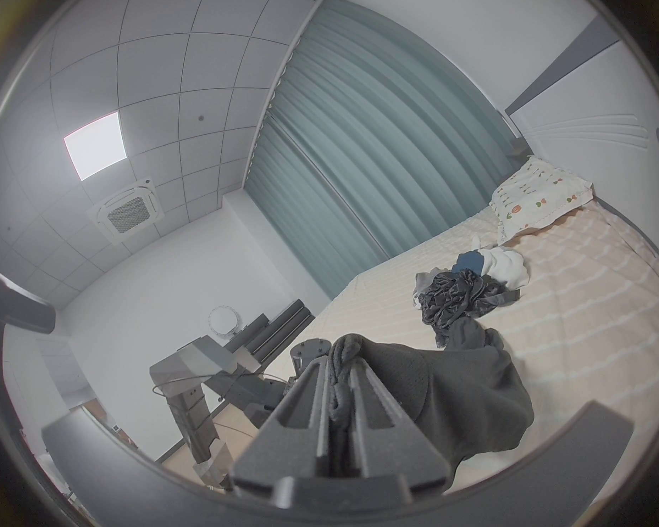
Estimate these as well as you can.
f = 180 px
- quick q: the point at (415, 296) farther from cam than the point at (271, 136)?
1) No
2) Yes
- 1
- Depth-wise, the point at (419, 307) or the point at (343, 270): which comes first?
1) the point at (419, 307)
2) the point at (343, 270)
- 1
- What's the length of the vector from the point at (187, 216) to the point at (212, 152)?
1) 138 cm
2) 215 cm
- 1
- Which lies at the greater depth: the point at (187, 216) or the point at (214, 110)?
1) the point at (187, 216)
2) the point at (214, 110)
- 1
- What's the z-distance of the point at (212, 152) from the camera?
1) 120 cm
2) 207 cm
- 2
